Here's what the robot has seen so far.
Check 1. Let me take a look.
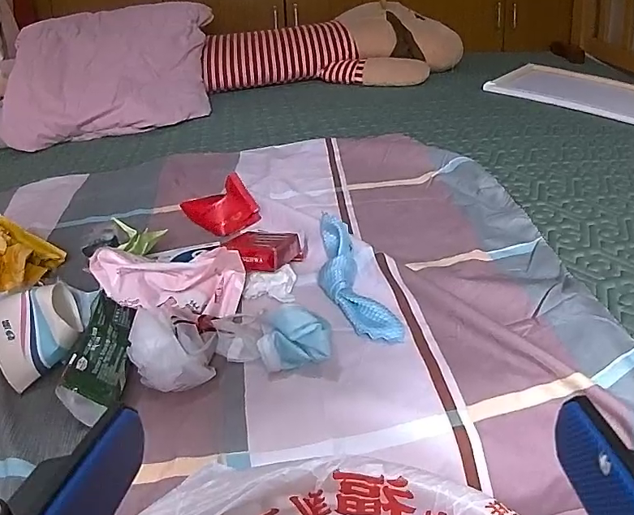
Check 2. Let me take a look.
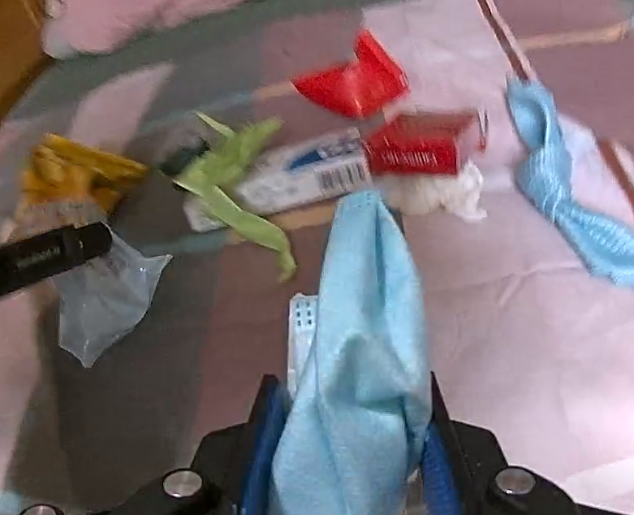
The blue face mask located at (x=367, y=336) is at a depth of 9.8 centimeters.
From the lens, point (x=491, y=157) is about 32.6 centimeters away.
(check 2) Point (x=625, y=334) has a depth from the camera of 21.3 centimeters.
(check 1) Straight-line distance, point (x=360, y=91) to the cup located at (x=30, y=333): 94.0 centimeters.
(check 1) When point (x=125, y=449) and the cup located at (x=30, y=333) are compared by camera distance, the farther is the cup located at (x=30, y=333).
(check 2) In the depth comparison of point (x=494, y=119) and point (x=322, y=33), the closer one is point (x=494, y=119).
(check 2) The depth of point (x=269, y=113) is 45.6 centimeters.
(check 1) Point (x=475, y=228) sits 55.9 centimeters from the camera.
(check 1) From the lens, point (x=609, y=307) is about 42.9 centimeters away.
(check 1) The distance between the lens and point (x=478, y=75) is 124.6 centimeters.
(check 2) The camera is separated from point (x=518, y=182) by 29.7 centimeters.
